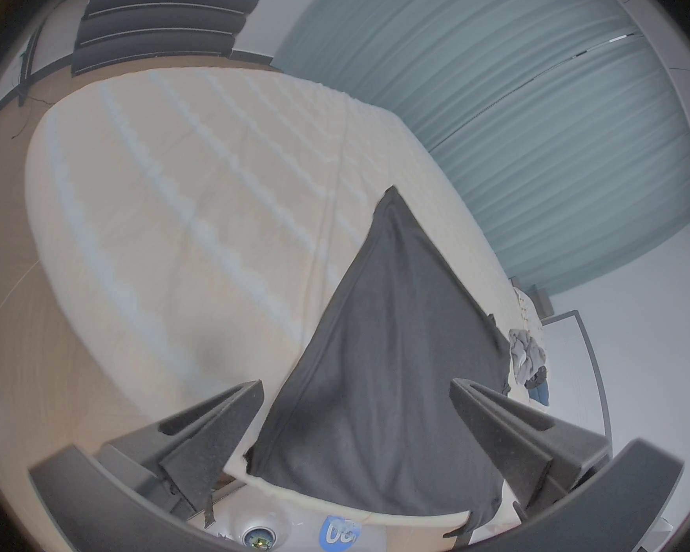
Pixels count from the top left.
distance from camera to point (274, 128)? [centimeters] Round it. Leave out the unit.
24

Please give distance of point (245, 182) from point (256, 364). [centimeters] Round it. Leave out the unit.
17

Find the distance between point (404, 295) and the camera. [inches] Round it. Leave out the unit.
10

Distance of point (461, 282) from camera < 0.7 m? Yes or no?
yes

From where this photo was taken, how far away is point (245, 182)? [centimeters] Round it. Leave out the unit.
18

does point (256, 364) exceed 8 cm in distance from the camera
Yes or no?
yes

